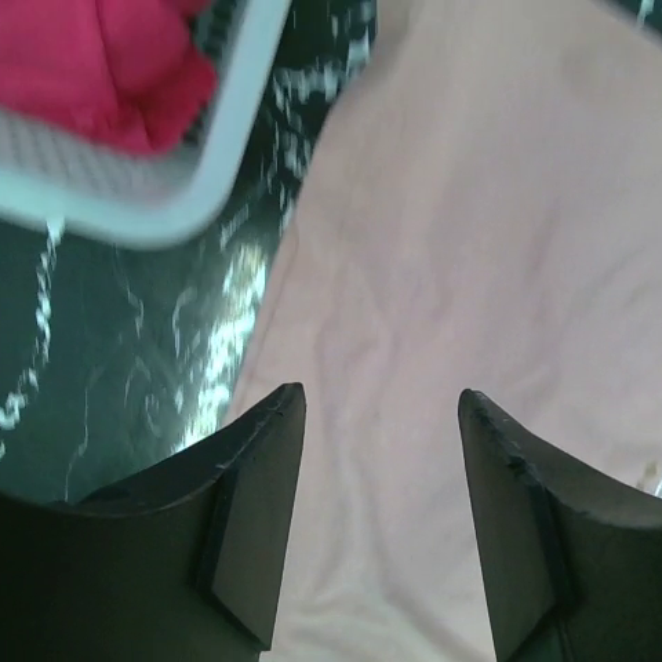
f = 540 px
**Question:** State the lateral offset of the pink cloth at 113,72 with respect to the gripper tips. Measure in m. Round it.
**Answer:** For the pink cloth at 113,72: 0.12 metres to the left.

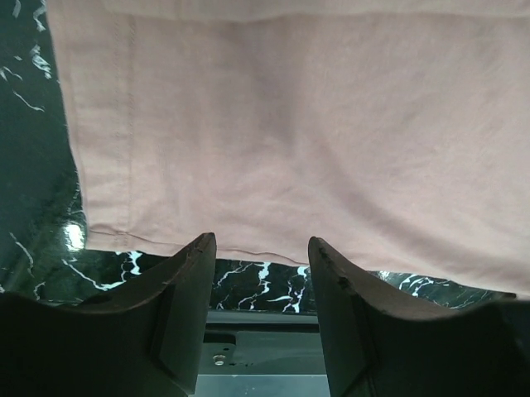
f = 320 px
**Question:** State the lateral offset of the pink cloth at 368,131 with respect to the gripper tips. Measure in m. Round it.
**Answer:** For the pink cloth at 368,131: 0.06 metres to the right.

